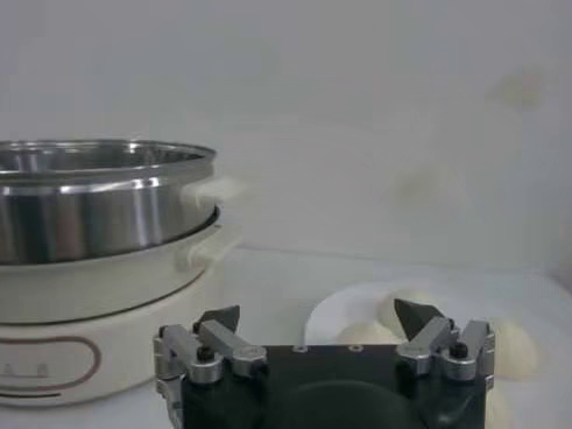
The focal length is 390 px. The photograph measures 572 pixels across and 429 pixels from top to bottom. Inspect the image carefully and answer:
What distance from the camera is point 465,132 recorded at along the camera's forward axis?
65.5 centimetres

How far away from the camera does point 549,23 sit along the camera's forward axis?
1.933 ft

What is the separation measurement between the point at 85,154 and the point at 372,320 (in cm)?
47.2

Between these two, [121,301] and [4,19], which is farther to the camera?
[4,19]

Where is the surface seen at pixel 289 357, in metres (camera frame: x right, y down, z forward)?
(0.002, 0.059, 0.159)

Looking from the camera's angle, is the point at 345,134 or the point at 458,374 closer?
the point at 458,374

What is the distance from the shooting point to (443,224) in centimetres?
70.3

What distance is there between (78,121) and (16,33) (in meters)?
0.202

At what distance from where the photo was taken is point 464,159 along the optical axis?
26.25 inches

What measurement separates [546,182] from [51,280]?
730 mm

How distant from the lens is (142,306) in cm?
37.3

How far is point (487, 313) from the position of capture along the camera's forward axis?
1.740 ft

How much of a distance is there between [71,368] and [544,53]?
767 millimetres

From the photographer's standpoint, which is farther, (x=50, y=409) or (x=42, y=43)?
(x=42, y=43)

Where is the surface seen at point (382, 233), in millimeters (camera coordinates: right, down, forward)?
(186, 37, 732)

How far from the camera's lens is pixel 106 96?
768 millimetres

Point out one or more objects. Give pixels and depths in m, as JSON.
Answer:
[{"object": "steamer", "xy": [65, 252], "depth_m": 0.317}]

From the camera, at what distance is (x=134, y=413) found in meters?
0.362
